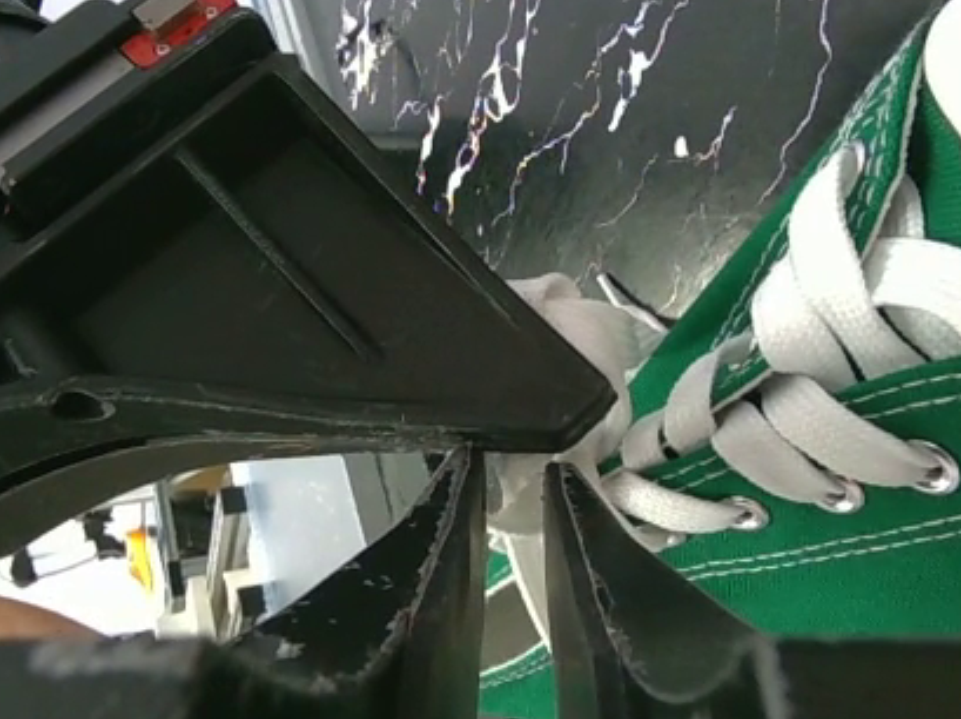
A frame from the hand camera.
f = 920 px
Tell me the distance between the camera and the shoe. Use centimetres. Round it.
Answer: about 12 cm
How far do I need to slide sideways to line up with the shoe? Use centimetres. Round it.
Answer: right by 6 cm
